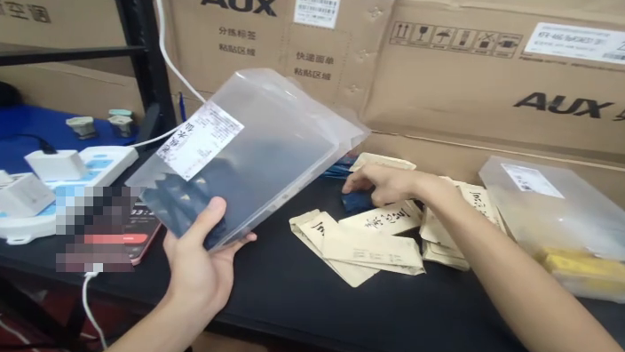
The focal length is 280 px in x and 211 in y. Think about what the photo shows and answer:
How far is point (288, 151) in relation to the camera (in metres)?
0.259

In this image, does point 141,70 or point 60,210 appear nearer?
point 60,210

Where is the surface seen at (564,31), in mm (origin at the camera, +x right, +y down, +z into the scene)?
(347, -263, 341)

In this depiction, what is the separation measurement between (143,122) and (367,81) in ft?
1.567

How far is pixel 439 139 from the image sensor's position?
501 millimetres

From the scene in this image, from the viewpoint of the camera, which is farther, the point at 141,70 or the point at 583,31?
the point at 141,70

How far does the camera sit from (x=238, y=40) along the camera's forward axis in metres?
0.456

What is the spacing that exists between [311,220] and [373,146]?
9.70 inches

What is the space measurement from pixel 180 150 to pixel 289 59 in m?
0.290

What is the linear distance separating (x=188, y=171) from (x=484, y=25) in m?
0.467

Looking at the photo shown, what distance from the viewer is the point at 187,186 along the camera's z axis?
0.308 m

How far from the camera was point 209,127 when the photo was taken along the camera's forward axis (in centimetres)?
28.9

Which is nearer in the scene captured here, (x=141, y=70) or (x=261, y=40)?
(x=261, y=40)

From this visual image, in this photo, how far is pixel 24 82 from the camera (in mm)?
748

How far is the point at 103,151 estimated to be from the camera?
509mm

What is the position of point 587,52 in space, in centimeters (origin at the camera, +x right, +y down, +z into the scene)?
(38.5, -22.8, 34.8)

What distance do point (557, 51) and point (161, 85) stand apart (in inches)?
26.36

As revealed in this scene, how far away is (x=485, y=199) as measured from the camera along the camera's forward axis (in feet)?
1.521

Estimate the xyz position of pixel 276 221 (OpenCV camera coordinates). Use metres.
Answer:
(-0.051, 0.088, 0.427)

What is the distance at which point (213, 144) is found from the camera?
0.952 ft

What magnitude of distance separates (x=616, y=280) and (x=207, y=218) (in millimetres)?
493
